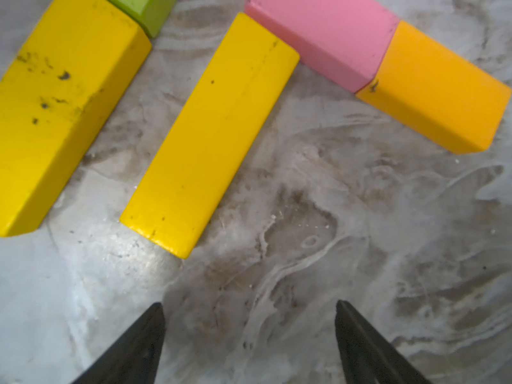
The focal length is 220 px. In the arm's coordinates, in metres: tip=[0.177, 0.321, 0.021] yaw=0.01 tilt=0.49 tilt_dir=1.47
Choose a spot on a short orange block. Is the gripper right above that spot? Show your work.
Short orange block: pixel (433, 86)
Spot straight below the gripper: (252, 306)
Offset right in the picture ≈ 0.077 m
Offset up in the picture ≈ 0.092 m
Picture right, in the arm's axes = (cos(yaw), sin(yaw)) = (cos(0.01), sin(0.01)) = (1.000, 0.010)
Picture up, in the arm's axes = (-sin(yaw), cos(yaw)) = (-0.010, 1.000)
Move = offset right · picture right + offset up · picture up = 0.077 · (1.000, 0.010) + 0.092 · (-0.010, 1.000) = (0.076, 0.093) m
New position = tip + move = (0.177, 0.321) + (0.076, 0.093) = (0.253, 0.414) m
Distance to move = √(0.076² + 0.093²) = 0.120 m
Lined up (within 0.02 m)? 0.120 ≥ 0.02, so no
